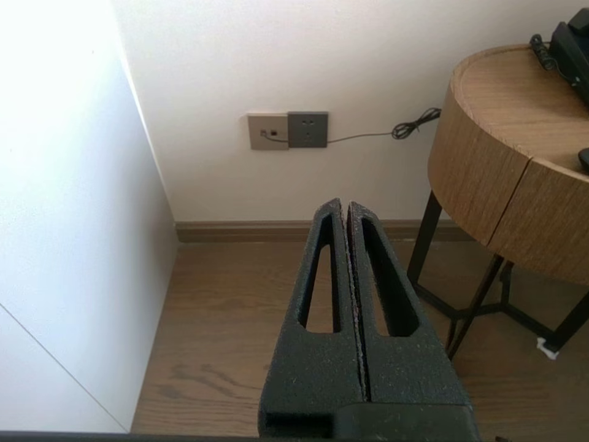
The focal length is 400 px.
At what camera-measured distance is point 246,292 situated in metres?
1.06

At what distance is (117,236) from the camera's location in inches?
31.27

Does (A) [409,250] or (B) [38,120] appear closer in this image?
(B) [38,120]

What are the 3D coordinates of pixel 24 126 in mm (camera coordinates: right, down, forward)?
(-346, -122, 529)

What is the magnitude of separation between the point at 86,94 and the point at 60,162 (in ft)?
0.45

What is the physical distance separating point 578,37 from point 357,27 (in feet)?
1.18

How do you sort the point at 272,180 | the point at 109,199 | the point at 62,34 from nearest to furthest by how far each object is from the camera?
1. the point at 62,34
2. the point at 109,199
3. the point at 272,180

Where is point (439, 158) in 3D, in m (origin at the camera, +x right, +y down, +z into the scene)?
(0.222, -0.095, 0.601)

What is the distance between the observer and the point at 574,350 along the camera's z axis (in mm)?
893

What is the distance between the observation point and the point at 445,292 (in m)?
1.03

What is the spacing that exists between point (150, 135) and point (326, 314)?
602 millimetres

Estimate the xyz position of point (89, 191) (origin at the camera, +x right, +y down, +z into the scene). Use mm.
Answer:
(-343, -49, 686)

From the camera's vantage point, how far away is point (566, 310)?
3.192 feet

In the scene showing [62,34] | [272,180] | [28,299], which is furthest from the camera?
[272,180]

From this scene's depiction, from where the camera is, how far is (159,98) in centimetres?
86.5

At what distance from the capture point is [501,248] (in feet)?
1.75

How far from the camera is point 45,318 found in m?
0.58

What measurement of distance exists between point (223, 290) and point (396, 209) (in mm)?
520

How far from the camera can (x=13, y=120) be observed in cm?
50.9

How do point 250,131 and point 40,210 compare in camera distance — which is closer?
point 40,210

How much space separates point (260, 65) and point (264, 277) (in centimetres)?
54.1

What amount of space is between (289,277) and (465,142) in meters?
0.66
